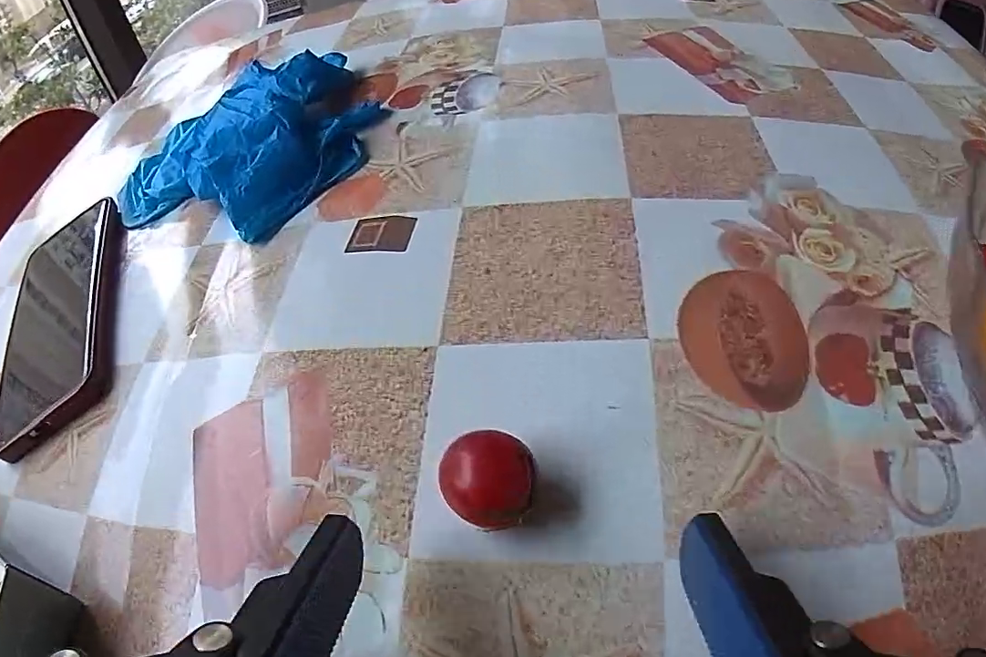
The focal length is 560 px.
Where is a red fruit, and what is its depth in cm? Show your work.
Location: (485, 472)
Edges: (487, 430), (487, 529)
Span in pixels = 529 - 430 = 99 px
Real span ≈ 2.3 cm
Depth = focal length * real span / span in pixels = 560 * 2.3 / 99 = 13.0 cm
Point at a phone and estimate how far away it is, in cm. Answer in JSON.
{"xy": [59, 340], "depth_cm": 19.5}
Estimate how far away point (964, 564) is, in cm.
11.1
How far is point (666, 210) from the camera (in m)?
0.19
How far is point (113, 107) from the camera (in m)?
0.37
